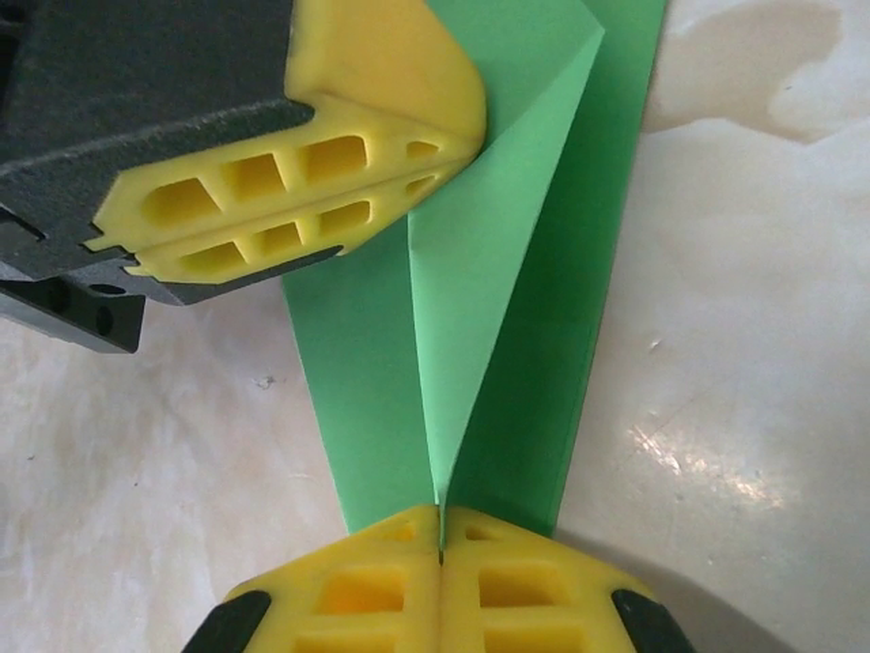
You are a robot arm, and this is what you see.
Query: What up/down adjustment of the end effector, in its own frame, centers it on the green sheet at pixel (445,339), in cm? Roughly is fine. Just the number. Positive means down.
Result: -3
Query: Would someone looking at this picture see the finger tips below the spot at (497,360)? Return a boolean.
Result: true
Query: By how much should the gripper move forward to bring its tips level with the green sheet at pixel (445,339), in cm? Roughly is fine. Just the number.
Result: 2
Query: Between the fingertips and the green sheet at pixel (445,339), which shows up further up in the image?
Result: the green sheet at pixel (445,339)
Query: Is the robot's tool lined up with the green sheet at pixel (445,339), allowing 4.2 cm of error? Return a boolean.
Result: true
